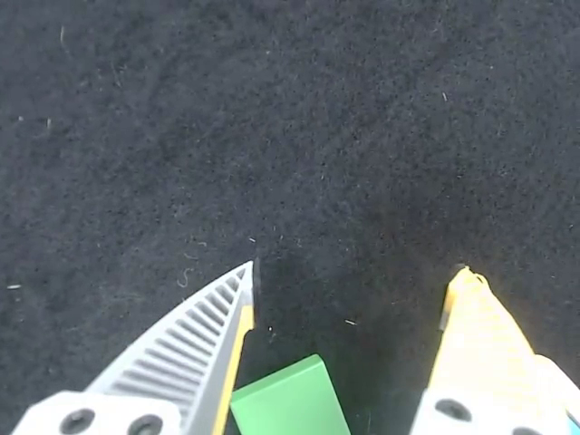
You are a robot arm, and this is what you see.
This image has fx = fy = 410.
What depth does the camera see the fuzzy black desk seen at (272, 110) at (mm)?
Approx. 149 mm

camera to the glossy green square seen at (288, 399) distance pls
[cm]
Approx. 14.0 cm

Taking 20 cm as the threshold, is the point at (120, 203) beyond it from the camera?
No

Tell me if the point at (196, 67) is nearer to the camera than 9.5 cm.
No

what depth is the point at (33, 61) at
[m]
Approx. 0.132 m

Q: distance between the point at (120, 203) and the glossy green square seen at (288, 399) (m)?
Approx. 0.087 m

